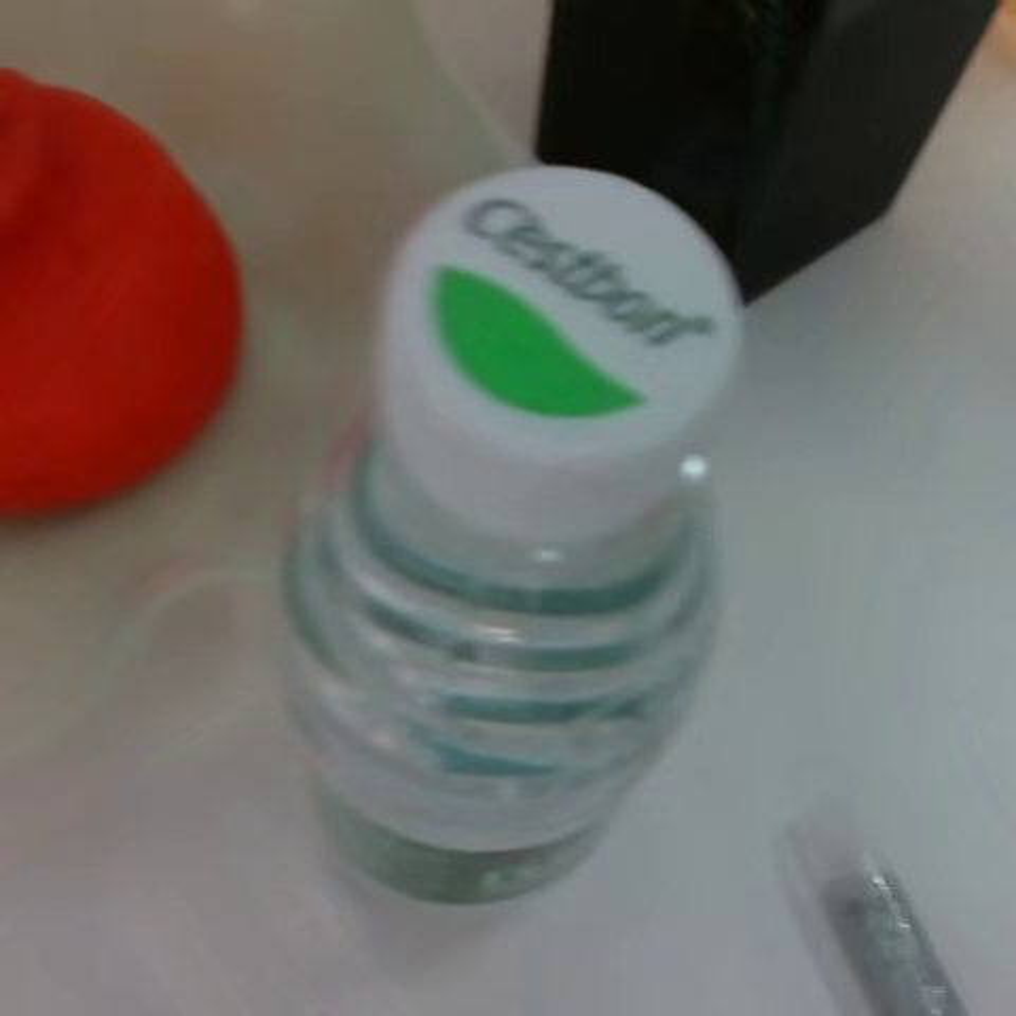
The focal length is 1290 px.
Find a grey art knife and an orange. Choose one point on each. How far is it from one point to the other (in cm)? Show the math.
Grey art knife: at (881, 932), depth ≈ 27.1 cm
Orange: at (96, 318), depth ≈ 25.0 cm
Offset in the image plane ≈ 19.9 cm
Depth offset = 27.1 - 25.0 = 2.1 cm
Total distance = √(offset in the image plane² + depth offset²) = √(19.9² + 2.1²) = 20.0 cm
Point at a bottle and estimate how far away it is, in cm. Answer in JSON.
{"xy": [521, 532], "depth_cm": 12.1}
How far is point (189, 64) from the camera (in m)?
0.310
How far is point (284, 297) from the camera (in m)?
0.304
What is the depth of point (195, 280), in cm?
26.8
